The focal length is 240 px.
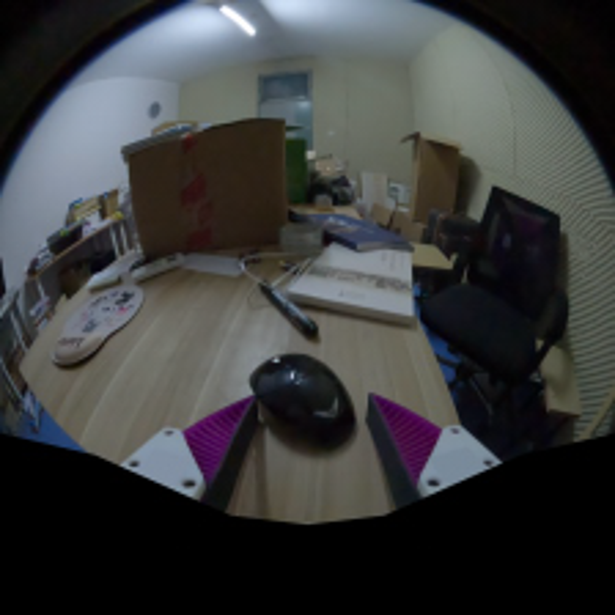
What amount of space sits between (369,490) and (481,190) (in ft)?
6.860

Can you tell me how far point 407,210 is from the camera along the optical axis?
2144 millimetres

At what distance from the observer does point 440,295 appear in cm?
88.1

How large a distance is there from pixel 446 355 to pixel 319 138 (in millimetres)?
3334

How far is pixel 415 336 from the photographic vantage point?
11.09 inches

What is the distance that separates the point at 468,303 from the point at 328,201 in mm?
721

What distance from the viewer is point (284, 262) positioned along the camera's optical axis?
47.4 cm

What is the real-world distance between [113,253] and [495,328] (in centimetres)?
293.8

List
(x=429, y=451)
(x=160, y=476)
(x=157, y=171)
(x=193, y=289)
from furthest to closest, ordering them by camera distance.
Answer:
(x=157, y=171) → (x=193, y=289) → (x=429, y=451) → (x=160, y=476)

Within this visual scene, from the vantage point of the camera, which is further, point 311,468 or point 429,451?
point 311,468

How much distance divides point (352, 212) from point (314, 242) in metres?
0.524

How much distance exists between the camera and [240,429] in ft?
0.373

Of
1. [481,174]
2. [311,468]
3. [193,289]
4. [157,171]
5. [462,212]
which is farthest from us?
[462,212]

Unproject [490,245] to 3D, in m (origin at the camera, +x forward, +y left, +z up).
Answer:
(0.899, -0.900, 0.302)

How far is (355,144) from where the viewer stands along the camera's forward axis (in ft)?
9.526

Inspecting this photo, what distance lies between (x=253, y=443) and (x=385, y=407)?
113 millimetres

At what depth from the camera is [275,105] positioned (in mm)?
2663

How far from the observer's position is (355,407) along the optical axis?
202mm

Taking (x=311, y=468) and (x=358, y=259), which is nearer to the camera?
(x=311, y=468)

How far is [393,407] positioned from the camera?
13.0cm

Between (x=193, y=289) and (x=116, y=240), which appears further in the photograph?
(x=116, y=240)

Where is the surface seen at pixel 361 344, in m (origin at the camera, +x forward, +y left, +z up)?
(0.273, -0.062, -0.044)

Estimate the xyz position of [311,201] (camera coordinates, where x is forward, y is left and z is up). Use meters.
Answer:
(1.060, -0.017, 0.495)
